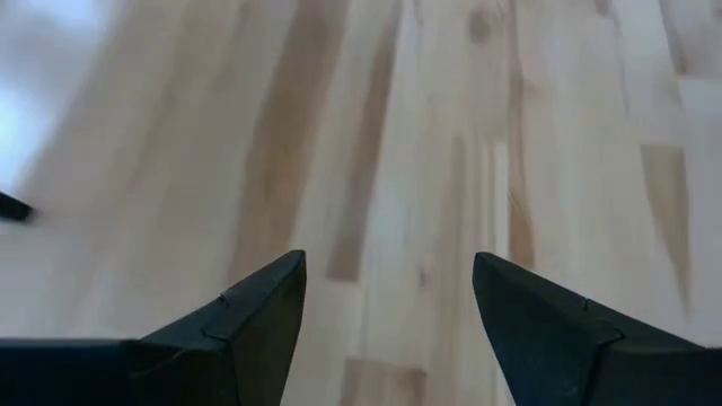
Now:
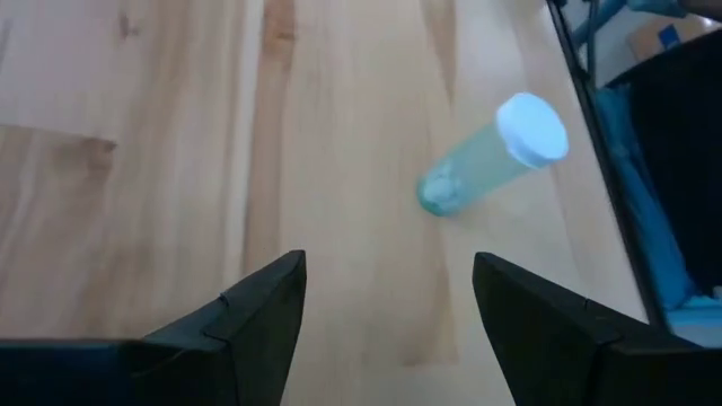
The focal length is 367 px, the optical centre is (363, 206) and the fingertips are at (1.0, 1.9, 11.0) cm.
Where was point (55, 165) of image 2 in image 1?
[398, 389]
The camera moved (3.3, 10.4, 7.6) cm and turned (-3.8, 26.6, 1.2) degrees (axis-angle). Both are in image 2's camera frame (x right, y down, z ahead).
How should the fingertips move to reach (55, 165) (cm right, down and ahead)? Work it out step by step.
Same point in image 1: (398, 389)
Lens distortion: small
With the camera's turn undone = (398, 389) rotated by (3.8, -26.6, -1.2) degrees = (227, 371)
Disparity in y = 371 - 165 = 206 px
Pixels from centre = 371 - 206 = 165 px
Depth = (focal length · move down - pixels from centre · move ahead) / disparity = (367 · 10.4 - 165 · 7.6) / 206 = (3816.8 - 1254) / 206 = 2562.8 / 206 = 12.4 cm
Right of the camera = (x - centre x) · depth / focal length = (55 - 363) · 12.4 / 367 = -10.4 cm
Down from the camera = (y - centre y) · depth / focal length = (165 - 206) · 12.4 / 367 = -1.4 cm
Offset = (right, down, depth) - fingertips = (-10.4, -1.4, 12.4) - (1.0, 1.9, 11.0) = (-11.4, -3.3, 1.4) cm
Between the fingers? no
